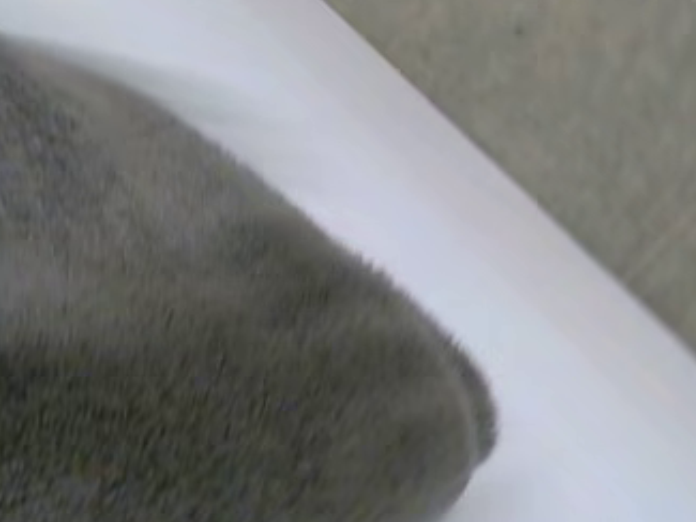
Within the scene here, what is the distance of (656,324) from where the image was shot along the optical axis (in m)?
0.623

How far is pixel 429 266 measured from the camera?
0.495 m

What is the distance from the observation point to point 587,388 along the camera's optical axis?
48.6 centimetres

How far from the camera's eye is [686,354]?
608 mm

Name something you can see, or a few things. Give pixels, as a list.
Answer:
- towel (39, 443)

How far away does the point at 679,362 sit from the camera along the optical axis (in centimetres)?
58.9

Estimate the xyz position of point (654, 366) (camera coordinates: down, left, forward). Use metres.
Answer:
(0.071, -0.205, 0.560)

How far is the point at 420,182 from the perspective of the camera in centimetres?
59.1

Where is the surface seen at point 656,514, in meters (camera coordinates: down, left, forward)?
(0.126, -0.154, 0.422)

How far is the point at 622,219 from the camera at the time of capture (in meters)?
0.650

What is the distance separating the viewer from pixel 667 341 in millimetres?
607

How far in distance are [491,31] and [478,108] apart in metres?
0.068

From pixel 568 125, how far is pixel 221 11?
11.43 inches

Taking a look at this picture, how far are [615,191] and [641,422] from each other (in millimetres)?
225

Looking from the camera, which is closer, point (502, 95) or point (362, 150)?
point (362, 150)

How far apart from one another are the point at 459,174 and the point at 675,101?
0.173m

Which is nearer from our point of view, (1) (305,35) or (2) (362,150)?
(2) (362,150)
